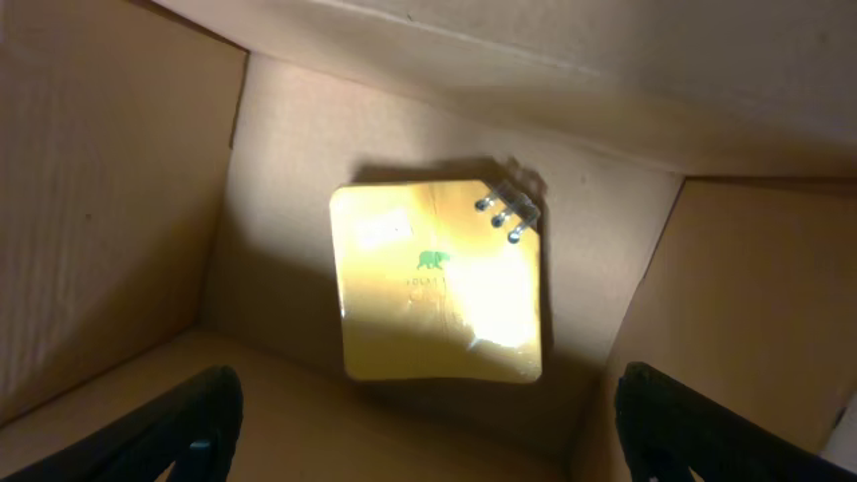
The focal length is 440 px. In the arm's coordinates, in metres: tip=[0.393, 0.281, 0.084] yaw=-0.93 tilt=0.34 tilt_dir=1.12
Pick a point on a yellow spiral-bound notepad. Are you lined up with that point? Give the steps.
Yellow spiral-bound notepad: pixel (435, 269)
Spot straight below the gripper: (456, 302)
Error right in the image: about -0.009 m
Error up in the image: about 0.013 m
Image right, in the arm's axes = (cos(yaw), sin(yaw)) = (cos(-0.93), sin(-0.93)) = (0.598, -0.802)
Image up, in the arm's axes = (-sin(yaw), cos(yaw)) = (0.802, 0.598)
Move = error right * image right + error up * image up = -0.009 * (0.598, -0.802) + 0.013 * (0.802, 0.598) = (0.005, 0.015) m
New position = tip + move = (0.393, 0.281) + (0.005, 0.015) = (0.398, 0.296) m
Length of the move = sqrt(0.005^2 + 0.015^2) = 0.016 m
Lined up (within 0.02 m)? 0.016 < 0.02, so yes
